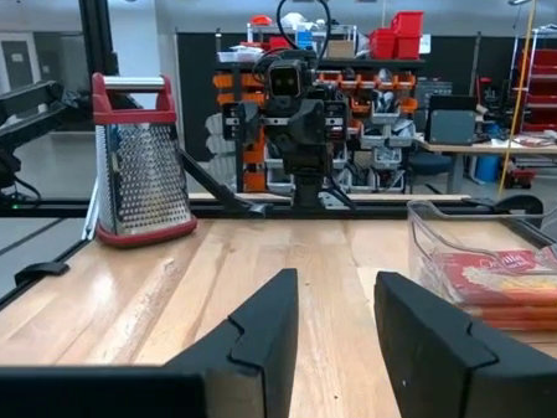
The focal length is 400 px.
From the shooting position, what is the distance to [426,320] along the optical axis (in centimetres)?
7.3

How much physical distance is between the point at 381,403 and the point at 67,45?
14.358ft

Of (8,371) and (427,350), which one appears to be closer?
(8,371)

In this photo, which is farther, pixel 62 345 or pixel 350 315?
pixel 350 315

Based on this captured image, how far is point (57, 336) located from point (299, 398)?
22.5cm

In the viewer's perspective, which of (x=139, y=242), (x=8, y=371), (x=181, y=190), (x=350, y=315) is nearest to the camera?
(x=8, y=371)

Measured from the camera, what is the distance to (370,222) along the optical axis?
63.2cm

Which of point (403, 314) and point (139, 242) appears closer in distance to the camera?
point (403, 314)

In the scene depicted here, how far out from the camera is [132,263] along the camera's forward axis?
1.619 ft

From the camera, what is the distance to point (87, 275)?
466 millimetres

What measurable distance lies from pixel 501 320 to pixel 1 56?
4670mm

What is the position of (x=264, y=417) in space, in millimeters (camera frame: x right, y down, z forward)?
(-2, 32, 60)

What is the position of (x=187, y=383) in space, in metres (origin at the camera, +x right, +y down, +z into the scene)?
(-0.008, 0.015, 0.035)

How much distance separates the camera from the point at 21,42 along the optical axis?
3.80 meters

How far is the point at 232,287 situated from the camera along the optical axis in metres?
0.45

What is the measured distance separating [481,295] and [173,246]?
14.95 inches

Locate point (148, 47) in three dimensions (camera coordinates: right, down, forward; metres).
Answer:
(-1.234, -1.532, 3.882)

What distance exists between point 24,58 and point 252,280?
14.259ft

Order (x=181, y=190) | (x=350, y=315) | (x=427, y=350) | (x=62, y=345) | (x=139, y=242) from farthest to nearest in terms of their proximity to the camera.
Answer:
1. (x=181, y=190)
2. (x=139, y=242)
3. (x=350, y=315)
4. (x=62, y=345)
5. (x=427, y=350)

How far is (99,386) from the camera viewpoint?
36 millimetres

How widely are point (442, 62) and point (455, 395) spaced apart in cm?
387.5

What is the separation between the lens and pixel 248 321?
7.4cm

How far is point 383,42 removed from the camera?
2423 mm
